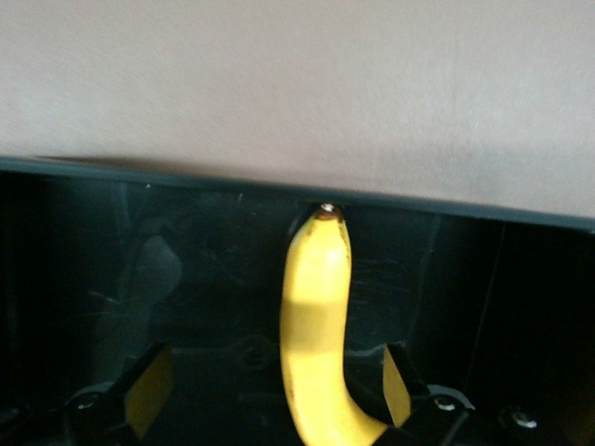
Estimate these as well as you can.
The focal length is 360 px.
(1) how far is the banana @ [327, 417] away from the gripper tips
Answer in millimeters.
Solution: Estimated at 66 mm.
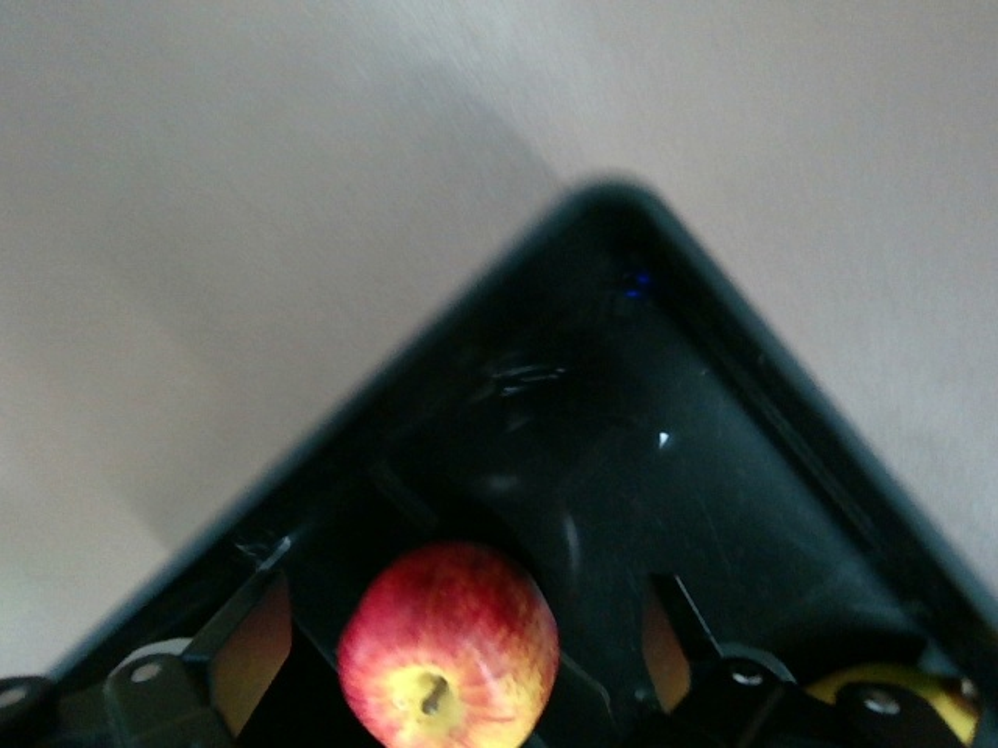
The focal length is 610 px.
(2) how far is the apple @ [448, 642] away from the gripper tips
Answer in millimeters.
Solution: Estimated at 29 mm.
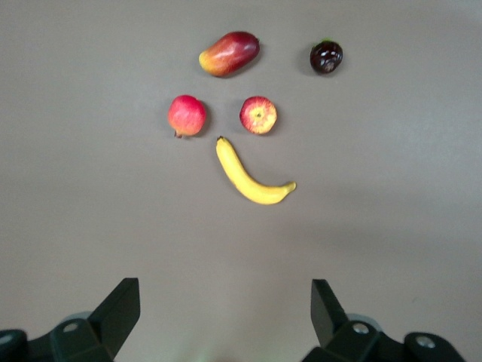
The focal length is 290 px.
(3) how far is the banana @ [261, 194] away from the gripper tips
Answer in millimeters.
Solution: Estimated at 450 mm.
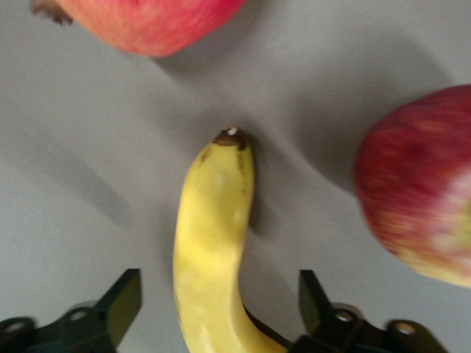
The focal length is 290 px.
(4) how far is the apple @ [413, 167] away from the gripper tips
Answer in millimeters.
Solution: Estimated at 119 mm.
